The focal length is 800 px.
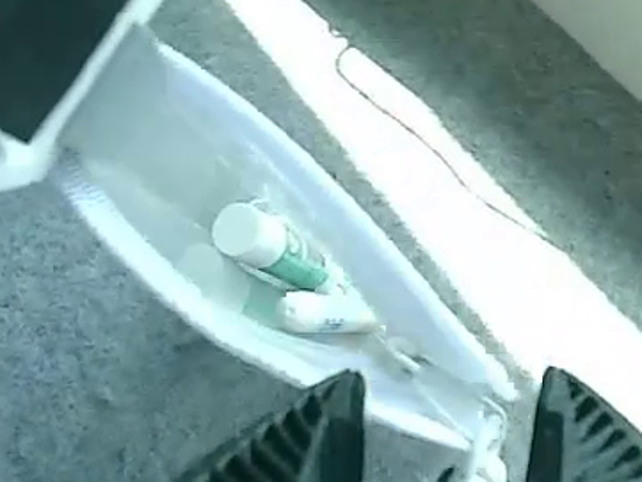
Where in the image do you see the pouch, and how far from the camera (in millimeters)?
[171, 169], 174 millimeters

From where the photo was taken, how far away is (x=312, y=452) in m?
0.11

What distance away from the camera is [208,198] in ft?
0.59

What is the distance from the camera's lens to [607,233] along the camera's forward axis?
0.42 meters

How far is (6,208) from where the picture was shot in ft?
1.24

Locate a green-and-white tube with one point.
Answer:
[278,249]

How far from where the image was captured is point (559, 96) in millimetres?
475

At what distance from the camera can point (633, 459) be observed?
0.10 metres

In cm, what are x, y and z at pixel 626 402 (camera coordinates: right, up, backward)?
(14.3, -7.6, -36.1)

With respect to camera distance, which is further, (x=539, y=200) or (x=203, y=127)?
(x=539, y=200)

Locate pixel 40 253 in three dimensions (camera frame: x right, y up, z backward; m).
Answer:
(-0.121, -0.005, -0.367)

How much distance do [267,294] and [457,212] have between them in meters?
0.24

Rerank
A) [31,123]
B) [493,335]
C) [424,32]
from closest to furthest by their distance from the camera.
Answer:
[31,123] < [493,335] < [424,32]

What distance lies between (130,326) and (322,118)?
0.510 feet

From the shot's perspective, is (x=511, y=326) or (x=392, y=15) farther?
(x=392, y=15)

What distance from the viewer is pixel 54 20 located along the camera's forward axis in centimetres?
12.0

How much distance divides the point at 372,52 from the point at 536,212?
13.8 centimetres

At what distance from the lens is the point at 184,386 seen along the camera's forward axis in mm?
340

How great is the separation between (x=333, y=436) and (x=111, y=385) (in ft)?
0.77
